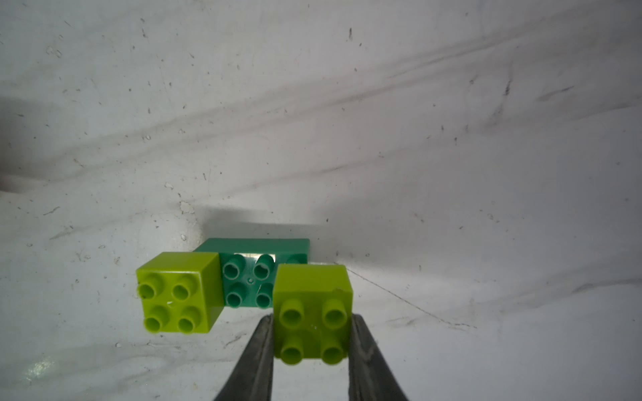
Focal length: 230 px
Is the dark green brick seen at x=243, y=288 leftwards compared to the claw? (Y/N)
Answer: Y
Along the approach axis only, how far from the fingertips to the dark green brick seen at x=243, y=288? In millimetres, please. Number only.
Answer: 25
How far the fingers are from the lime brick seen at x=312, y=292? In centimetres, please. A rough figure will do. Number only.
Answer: 2
